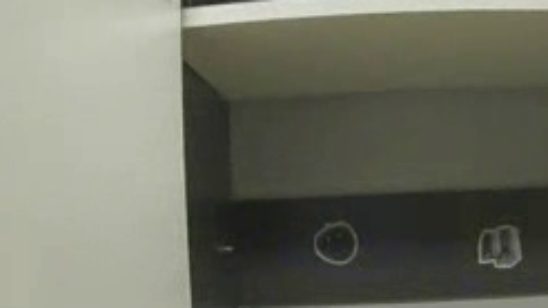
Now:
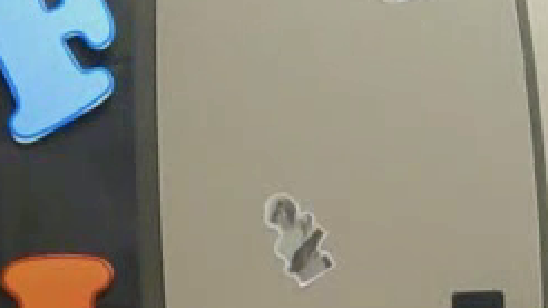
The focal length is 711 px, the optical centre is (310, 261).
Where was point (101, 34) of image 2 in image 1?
hidden
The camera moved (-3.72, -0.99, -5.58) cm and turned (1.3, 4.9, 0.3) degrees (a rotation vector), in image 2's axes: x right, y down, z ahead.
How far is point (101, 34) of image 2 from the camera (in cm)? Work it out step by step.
In image 1: hidden, so can't triangulate
Depth ≈ 97.8 cm
